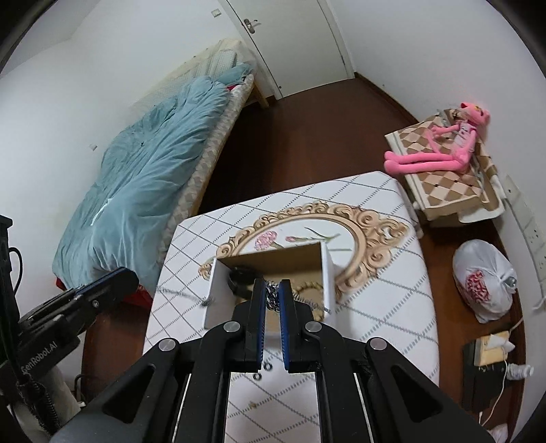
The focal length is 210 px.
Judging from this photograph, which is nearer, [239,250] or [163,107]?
[239,250]

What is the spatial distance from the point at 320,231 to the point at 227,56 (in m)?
2.079

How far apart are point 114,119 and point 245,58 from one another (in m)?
1.691

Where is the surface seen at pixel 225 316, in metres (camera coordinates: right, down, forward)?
(-0.076, 0.139, 0.320)

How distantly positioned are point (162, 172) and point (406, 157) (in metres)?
0.850

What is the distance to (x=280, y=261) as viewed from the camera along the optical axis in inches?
12.66

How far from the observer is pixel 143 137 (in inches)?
60.80

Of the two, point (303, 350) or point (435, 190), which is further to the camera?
point (435, 190)

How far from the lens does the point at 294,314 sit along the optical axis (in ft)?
0.286

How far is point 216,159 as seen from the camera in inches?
34.46

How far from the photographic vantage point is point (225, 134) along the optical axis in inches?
38.24

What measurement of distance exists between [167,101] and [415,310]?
2.147m

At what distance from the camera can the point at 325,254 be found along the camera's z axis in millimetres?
259

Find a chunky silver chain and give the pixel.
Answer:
[271,296]

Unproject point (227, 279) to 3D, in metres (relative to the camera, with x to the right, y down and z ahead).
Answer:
(-0.075, 0.082, 0.347)

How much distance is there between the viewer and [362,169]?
100.1 cm

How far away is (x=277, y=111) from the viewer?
184.2 cm

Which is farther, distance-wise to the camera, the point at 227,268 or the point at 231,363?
the point at 227,268
